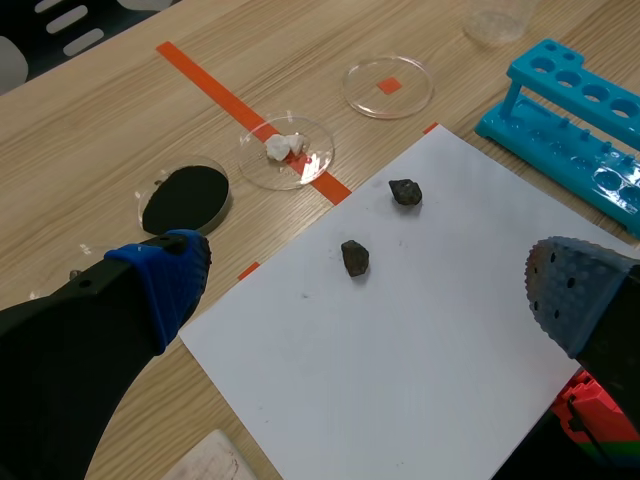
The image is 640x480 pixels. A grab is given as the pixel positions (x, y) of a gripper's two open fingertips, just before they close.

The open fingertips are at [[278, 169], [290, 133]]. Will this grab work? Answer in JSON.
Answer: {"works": true}

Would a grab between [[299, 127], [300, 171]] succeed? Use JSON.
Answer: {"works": true}

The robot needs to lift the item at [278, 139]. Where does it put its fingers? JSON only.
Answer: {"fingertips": [[286, 171], [287, 133]]}

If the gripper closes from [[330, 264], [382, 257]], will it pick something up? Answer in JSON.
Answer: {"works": true}

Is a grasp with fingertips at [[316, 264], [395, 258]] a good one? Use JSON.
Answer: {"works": true}

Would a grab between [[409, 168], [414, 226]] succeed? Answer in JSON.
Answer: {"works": true}

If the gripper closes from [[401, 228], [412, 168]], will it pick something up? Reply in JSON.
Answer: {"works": true}

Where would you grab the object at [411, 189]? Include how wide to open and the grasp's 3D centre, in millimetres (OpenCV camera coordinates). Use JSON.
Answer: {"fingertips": [[368, 196], [440, 196]], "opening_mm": 61, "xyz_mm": [69, -43, 335]}

